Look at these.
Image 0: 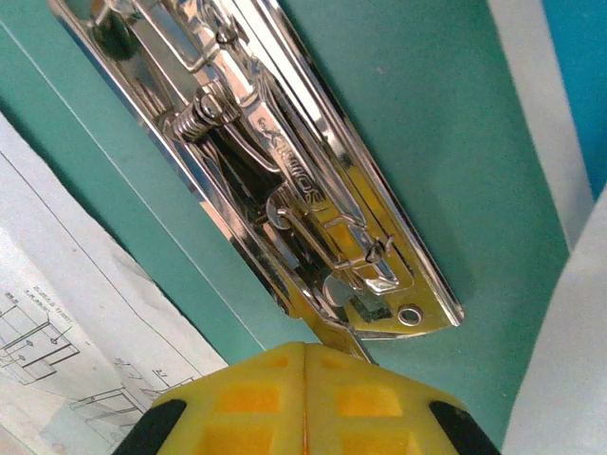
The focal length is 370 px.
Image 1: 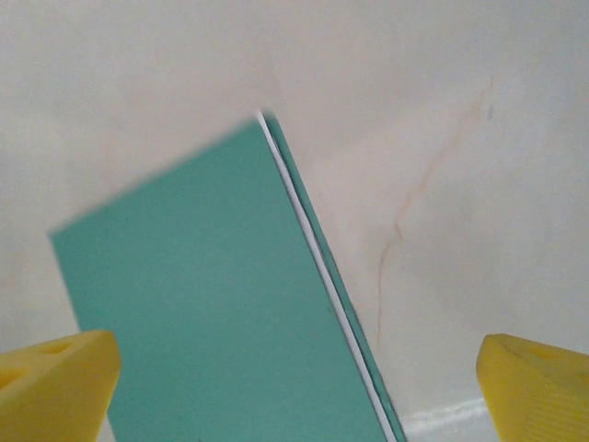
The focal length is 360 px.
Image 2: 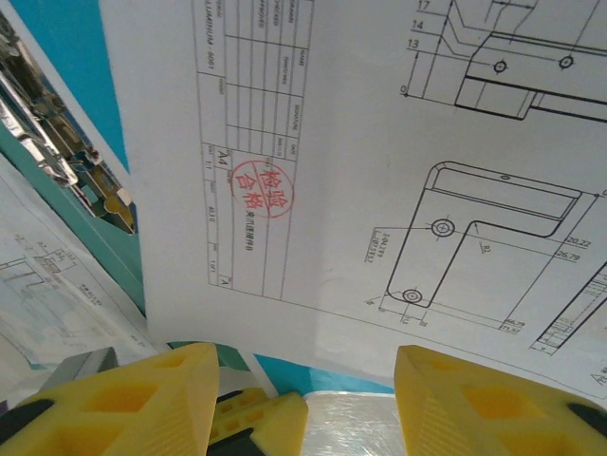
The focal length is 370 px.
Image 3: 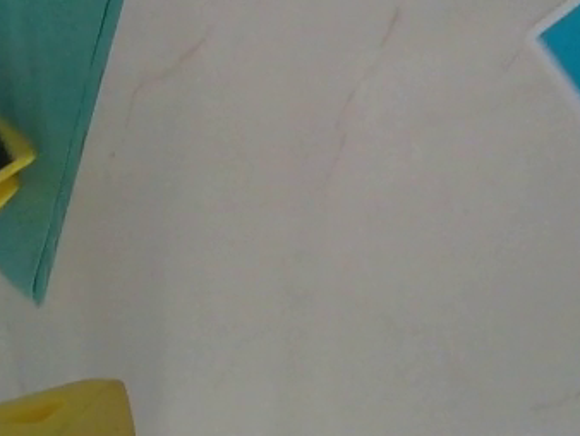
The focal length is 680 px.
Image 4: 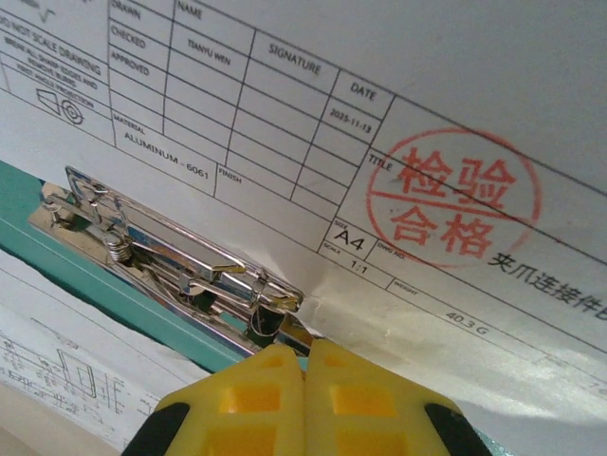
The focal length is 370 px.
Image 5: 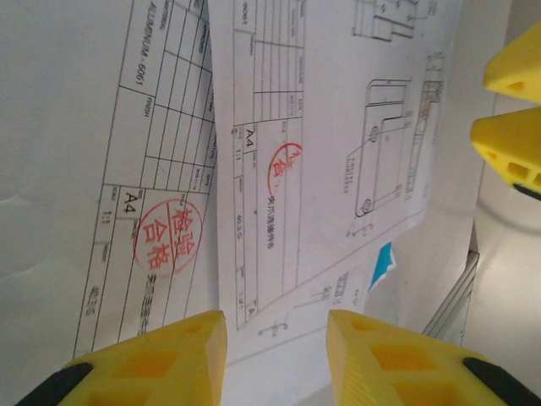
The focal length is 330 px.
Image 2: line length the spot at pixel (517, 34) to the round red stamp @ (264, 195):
9.2 cm
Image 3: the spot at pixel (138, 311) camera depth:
45.4 cm
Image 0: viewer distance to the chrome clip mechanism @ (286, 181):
6.9 cm
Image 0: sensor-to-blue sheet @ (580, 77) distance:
5.3 cm
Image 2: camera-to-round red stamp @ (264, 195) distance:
14.3 cm
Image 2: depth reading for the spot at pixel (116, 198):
17.1 cm
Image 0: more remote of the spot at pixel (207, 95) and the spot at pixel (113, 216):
the spot at pixel (113, 216)
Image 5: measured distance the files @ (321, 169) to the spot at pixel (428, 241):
19.2 cm
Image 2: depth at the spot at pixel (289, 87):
11.5 cm
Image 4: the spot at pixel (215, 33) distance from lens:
6.0 cm
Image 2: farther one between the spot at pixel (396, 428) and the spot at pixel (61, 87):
the spot at pixel (396, 428)
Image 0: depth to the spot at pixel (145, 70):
6.6 cm
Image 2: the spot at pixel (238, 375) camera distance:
23.3 cm
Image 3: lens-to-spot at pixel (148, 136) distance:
42.0 cm
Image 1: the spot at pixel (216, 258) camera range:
28.7 cm
